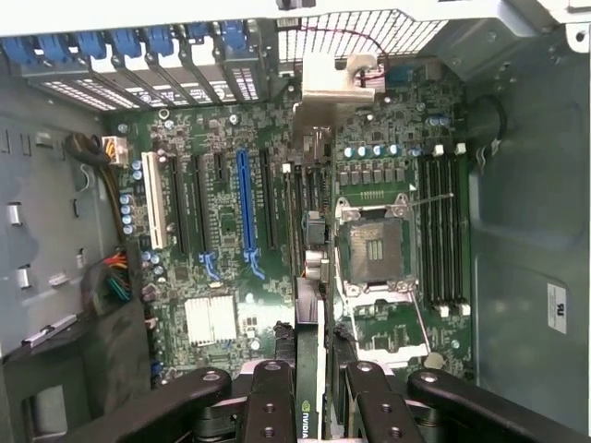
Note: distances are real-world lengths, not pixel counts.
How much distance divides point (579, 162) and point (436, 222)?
0.477ft

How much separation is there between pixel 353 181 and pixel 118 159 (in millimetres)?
204

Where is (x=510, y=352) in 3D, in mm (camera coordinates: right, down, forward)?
(173, 101, 289)

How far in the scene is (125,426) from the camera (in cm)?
7.7

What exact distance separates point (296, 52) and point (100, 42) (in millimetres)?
131

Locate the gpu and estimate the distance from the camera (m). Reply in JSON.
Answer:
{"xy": [310, 365], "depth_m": 0.132}

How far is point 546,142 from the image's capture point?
0.745ft

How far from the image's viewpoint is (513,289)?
27.9 cm

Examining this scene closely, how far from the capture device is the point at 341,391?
0.111 m

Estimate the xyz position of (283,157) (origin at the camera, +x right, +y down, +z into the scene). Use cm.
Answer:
(-1.0, -6.2, 33.1)

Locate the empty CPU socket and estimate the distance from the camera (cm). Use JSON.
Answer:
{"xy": [373, 250], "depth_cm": 34.0}

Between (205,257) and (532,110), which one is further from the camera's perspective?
(205,257)

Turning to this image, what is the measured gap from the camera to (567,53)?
0.640 ft

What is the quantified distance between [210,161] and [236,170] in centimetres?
2.6

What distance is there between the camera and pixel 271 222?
0.333 m

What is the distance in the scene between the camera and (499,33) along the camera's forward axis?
8.19 inches

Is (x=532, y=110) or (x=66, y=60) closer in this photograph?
(x=66, y=60)

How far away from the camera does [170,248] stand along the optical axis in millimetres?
335

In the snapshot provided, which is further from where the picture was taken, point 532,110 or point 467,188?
point 467,188
